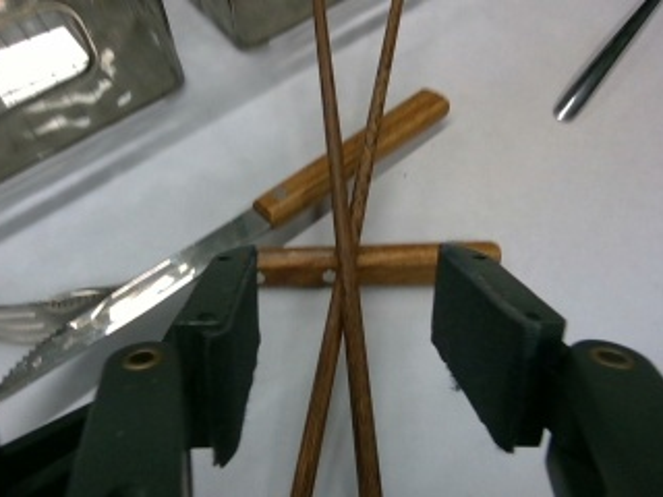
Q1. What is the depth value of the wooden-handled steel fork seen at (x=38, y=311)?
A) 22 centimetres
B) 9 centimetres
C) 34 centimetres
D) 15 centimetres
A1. D) 15 centimetres

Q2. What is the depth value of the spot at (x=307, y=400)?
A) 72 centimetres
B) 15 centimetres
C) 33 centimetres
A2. B) 15 centimetres

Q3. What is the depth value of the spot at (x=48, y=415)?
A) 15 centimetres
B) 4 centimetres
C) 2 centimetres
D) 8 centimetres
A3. A) 15 centimetres

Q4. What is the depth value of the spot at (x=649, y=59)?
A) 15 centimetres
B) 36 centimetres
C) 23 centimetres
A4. C) 23 centimetres

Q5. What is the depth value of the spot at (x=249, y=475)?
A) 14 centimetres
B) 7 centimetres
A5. A) 14 centimetres

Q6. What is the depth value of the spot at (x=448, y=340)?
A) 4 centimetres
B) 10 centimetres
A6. B) 10 centimetres

